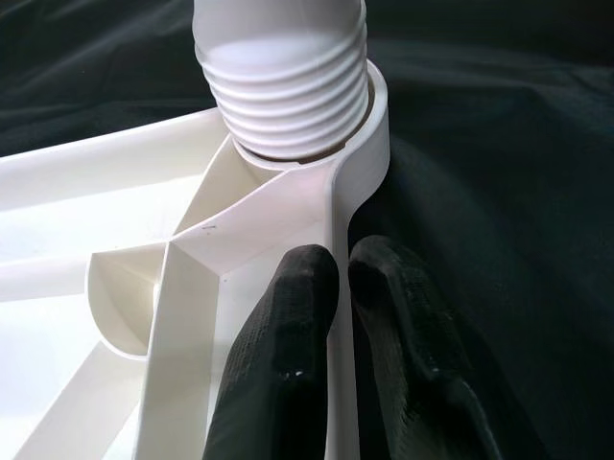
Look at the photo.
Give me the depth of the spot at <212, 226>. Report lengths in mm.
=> 141
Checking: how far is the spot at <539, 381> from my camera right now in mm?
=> 116
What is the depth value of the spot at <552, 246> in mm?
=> 135
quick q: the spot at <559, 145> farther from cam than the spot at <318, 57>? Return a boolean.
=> true
